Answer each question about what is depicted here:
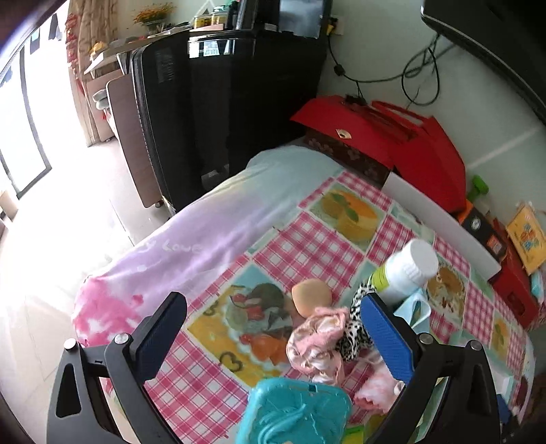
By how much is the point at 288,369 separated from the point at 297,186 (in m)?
0.29

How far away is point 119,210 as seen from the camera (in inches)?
33.75

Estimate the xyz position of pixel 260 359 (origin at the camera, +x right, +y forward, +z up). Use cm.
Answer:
(-1.3, 20.2, -13.8)

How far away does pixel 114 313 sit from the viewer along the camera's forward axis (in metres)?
0.20

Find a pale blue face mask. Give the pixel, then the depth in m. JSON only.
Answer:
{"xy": [415, 309], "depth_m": 0.175}

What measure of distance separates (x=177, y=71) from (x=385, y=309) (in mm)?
539

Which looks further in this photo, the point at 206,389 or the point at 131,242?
the point at 131,242

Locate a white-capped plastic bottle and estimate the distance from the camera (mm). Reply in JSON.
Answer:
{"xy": [406, 270], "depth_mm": 193}

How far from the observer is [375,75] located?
1.589 ft

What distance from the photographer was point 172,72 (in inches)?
12.55

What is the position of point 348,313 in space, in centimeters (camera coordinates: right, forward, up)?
(8.2, 20.3, -8.3)

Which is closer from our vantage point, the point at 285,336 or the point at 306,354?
the point at 306,354

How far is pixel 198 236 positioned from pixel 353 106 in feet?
1.88

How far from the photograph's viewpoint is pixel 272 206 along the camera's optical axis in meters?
0.33

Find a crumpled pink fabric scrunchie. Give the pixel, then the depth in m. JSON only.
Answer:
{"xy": [316, 345], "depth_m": 0.183}

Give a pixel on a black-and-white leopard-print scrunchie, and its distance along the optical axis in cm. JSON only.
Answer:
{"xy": [355, 328], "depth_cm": 18.6}

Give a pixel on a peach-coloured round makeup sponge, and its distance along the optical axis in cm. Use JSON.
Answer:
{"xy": [312, 295], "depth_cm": 24.1}

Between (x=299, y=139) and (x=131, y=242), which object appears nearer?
(x=299, y=139)

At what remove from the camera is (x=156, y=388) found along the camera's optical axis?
0.525 ft

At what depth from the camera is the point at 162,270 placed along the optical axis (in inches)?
9.69

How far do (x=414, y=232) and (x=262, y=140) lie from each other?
0.50 m

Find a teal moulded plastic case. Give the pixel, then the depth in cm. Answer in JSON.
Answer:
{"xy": [297, 413], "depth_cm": 10.7}

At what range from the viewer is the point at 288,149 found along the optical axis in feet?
1.49
